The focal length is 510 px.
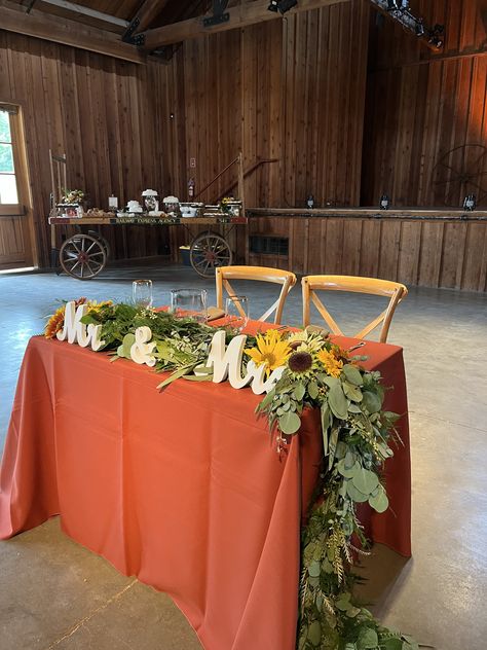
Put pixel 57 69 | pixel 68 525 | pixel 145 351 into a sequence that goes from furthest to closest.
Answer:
1. pixel 57 69
2. pixel 68 525
3. pixel 145 351

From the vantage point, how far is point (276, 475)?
3.80 ft

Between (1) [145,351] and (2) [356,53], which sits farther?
(2) [356,53]

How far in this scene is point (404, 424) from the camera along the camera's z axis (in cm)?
172

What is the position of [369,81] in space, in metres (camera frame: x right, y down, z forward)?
(2.53, -4.88, 10.27)

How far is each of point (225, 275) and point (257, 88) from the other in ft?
23.4

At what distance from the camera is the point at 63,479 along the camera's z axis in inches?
71.3

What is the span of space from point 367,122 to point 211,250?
196 inches

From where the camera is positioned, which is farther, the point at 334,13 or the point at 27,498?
the point at 334,13

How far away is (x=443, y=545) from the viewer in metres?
1.86

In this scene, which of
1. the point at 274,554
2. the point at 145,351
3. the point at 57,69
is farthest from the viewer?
the point at 57,69

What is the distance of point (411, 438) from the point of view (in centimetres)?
264

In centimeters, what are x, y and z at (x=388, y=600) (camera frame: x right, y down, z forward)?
(46, 86, 160)

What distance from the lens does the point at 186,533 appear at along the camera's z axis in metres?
1.44

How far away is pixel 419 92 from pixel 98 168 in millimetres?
6222

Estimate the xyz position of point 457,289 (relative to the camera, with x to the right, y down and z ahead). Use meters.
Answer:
(2.86, -0.47, 6.84)

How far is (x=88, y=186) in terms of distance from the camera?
898 cm

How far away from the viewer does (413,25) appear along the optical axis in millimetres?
8000

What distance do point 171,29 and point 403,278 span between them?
18.9 feet

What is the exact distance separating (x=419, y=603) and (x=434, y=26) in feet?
33.2

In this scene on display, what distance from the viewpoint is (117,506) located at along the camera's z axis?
5.29ft

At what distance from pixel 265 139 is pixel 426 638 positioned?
854 cm

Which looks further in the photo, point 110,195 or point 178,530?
point 110,195
